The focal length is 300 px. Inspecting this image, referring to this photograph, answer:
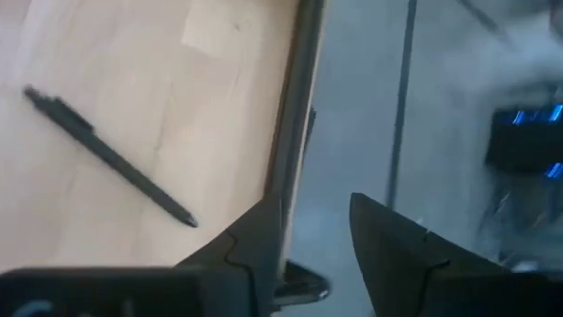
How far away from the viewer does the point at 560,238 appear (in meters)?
2.074

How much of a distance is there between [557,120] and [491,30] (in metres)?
0.852

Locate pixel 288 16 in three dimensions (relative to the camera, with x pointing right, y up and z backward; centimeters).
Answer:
(0.7, 14.2, -29.6)

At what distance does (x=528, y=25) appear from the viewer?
103.13 inches

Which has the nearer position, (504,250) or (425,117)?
(425,117)

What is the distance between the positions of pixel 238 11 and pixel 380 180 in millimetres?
1441

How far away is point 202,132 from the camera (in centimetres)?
24.7

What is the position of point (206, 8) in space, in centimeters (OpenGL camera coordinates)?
(-6.4, 12.7, -25.1)

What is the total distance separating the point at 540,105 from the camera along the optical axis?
6.701 ft

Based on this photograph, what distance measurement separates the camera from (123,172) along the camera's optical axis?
0.214 m

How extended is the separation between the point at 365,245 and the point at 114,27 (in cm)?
22.9

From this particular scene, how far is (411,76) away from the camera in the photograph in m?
1.734

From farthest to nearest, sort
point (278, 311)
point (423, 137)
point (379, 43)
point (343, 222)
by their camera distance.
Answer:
point (423, 137) > point (379, 43) > point (343, 222) > point (278, 311)

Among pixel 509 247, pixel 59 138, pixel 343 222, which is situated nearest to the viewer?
pixel 59 138

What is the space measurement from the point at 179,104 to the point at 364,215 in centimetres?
19.4

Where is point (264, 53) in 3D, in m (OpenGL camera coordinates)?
(-0.016, 0.099, -0.281)

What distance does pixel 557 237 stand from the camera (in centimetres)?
209.1

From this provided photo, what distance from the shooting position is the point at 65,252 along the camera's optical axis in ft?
0.643

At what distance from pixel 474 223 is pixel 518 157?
0.528 m

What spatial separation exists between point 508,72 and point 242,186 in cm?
292.6

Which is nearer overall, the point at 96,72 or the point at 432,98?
the point at 96,72

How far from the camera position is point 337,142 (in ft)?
4.647

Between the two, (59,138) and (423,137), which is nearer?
(59,138)
